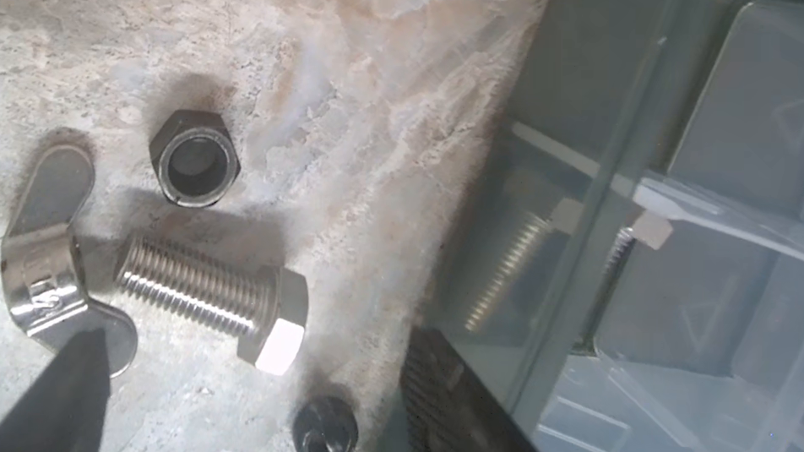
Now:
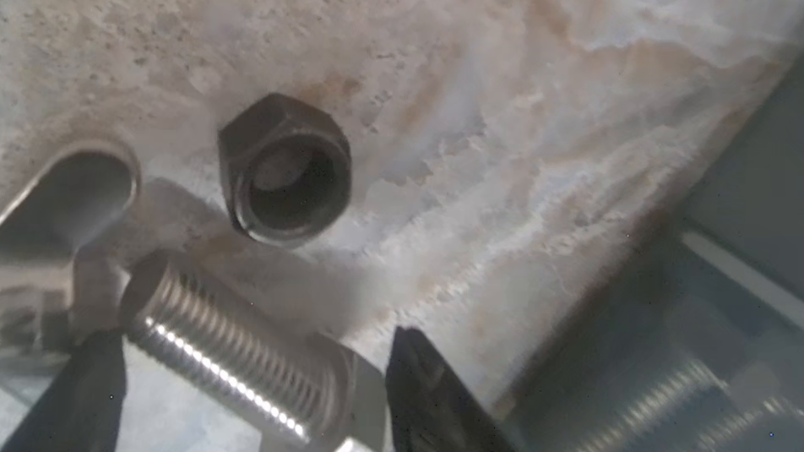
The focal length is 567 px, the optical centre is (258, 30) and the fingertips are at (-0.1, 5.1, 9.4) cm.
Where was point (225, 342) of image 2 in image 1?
[184, 279]
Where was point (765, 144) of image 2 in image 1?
[546, 44]
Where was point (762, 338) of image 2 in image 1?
[567, 185]
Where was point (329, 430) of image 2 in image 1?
[267, 318]
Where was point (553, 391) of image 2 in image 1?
[454, 266]
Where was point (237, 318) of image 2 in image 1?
[188, 263]
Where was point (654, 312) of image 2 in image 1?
[504, 187]
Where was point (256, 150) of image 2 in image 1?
[170, 150]
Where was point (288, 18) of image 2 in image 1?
[172, 60]
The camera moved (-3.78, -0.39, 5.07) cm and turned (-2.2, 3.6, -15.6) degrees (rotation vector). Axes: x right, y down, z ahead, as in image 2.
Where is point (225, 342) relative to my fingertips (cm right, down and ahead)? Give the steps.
Same point in image 1: (184, 279)
Lens distortion: small
Corrected for the turn = (184, 279) rotated by (2.2, -3.6, 15.6) degrees = (88, 223)
Parallax in x = 88 − 225 = -137 px
Pixels from centre = 88 − 258 = -170 px
Depth = (focal length × move right − pixels from centre × move ahead) / parallax = (567 × (-3.78) − (-170) × 5.07) / (-137) = (-2143.26 − (-861.9)) / (-137) = -1281.36 / (-137) = 9.4 cm
Right of the camera ≈ -0.5 cm
Down from the camera ≈ 4.8 cm
Offset = (right, down, depth) − fingertips = (-0.5, 4.8, 9.4) − (-0.1, 5.1, 9.4) = (-0.4, -0.3, 0.0) cm
Would the fingertips close on that exact spot? yes
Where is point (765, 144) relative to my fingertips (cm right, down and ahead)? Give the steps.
Same point in image 1: (546, 44)
Lens distortion: small
Corrected for the turn = (546, 44) rotated by (2.2, -3.6, 15.6) degrees = (491, 92)
Parallax in x = 491 − 765 = -274 px
Pixels from centre = 491 − 258 = 233 px
Depth = (focal length × move right − pixels from centre × move ahead) / parallax = (567 × (-3.78) − 233 × 5.07) / (-274) = (-2143.26 − 1181.31) / (-274) = -3324.57 / (-274) = 12.1 cm
Right of the camera ≈ 10.9 cm
Down from the camera ≈ 2.3 cm
Offset = (right, down, depth) − fingertips = (10.9, 2.3, 12.1) − (-0.1, 5.1, 9.4) = (11.0, -2.8, 2.7) cm
Would the fingertips close on that exact spot? no
